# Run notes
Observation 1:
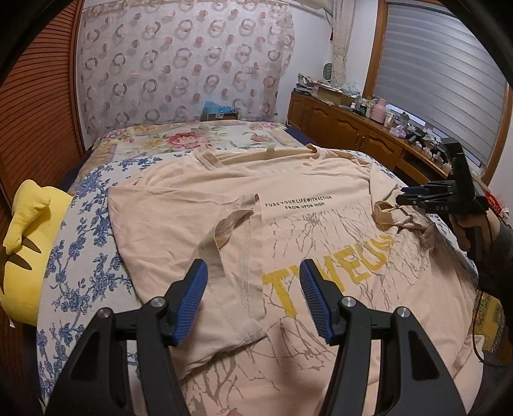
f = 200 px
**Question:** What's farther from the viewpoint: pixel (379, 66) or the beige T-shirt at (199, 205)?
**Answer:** pixel (379, 66)

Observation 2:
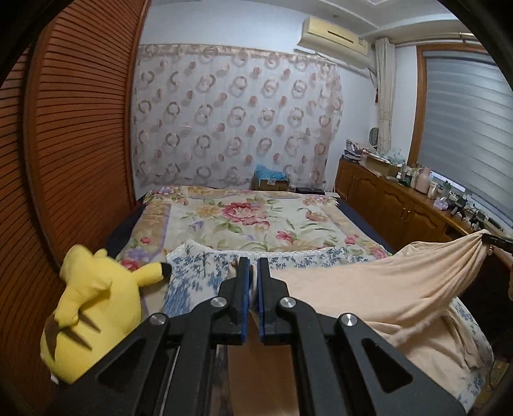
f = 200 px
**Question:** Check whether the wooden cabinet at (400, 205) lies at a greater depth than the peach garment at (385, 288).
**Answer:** yes

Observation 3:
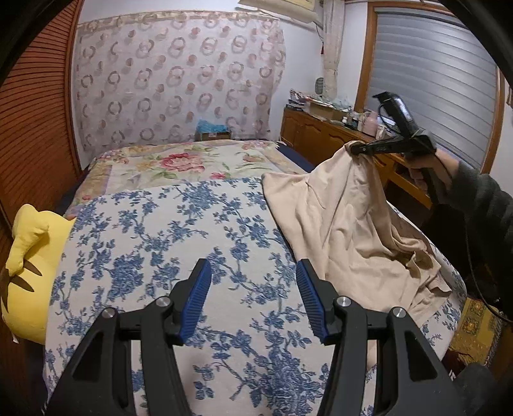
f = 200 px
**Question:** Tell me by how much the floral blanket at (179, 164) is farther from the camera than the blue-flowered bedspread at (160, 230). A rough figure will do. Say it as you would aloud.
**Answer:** eighty-one centimetres

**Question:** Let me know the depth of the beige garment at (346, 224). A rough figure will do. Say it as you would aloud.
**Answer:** twenty-eight centimetres

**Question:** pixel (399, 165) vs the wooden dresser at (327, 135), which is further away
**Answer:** the wooden dresser at (327, 135)

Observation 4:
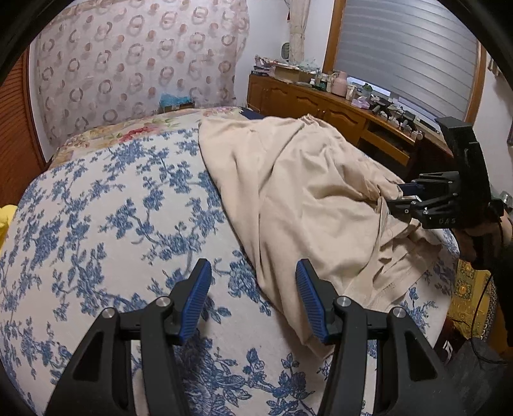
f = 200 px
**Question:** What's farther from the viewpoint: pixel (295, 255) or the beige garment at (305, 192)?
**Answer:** the beige garment at (305, 192)

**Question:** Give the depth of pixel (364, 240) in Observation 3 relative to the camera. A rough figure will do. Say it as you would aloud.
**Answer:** twenty-eight centimetres

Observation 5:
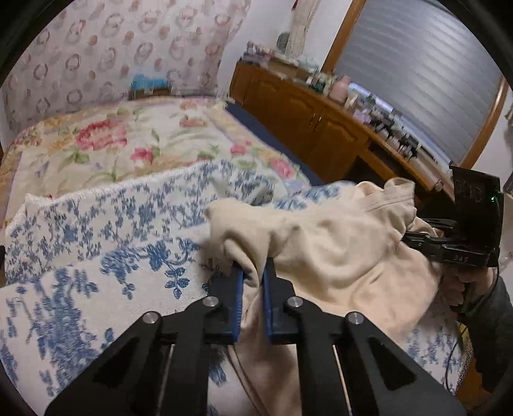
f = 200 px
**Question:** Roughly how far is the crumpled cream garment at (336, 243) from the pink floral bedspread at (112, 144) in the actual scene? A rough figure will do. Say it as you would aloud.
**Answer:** eighty-two centimetres

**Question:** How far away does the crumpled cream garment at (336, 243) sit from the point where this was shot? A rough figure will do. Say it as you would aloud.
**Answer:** fourteen centimetres

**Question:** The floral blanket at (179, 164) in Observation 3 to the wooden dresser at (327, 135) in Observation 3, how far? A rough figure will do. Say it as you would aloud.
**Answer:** one hundred thirty-three centimetres

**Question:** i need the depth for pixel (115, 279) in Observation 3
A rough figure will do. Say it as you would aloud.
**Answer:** eighteen centimetres

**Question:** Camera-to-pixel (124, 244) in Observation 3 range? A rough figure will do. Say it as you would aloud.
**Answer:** twenty-three centimetres

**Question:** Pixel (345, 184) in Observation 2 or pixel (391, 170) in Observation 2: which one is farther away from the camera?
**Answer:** pixel (345, 184) in Observation 2

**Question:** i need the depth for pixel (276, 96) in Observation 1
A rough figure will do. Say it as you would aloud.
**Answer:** one hundred ninety-eight centimetres

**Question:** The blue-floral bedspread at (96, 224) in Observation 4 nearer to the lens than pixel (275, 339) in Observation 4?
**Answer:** no

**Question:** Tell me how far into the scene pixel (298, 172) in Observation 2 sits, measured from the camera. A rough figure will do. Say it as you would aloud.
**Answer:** two hundred fifteen centimetres

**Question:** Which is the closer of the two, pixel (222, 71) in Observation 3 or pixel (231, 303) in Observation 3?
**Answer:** pixel (231, 303) in Observation 3

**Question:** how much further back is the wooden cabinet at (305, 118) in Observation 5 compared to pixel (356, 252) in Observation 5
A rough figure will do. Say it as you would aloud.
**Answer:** one hundred fifteen centimetres

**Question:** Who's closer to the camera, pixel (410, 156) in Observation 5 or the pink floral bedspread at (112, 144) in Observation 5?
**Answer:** the pink floral bedspread at (112, 144) in Observation 5

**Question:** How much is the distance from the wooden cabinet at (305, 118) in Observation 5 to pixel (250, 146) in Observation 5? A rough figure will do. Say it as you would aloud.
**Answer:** seventy-two centimetres

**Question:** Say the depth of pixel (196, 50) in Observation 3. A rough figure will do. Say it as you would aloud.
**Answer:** one hundred thirty-eight centimetres

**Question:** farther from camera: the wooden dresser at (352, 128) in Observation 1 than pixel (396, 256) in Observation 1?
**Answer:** yes

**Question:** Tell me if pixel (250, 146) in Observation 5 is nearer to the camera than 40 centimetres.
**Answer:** no

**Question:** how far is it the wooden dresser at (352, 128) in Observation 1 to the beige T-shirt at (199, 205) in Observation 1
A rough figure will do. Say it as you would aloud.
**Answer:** one hundred sixty-five centimetres

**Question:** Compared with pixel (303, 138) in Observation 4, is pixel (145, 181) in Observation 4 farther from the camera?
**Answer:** no

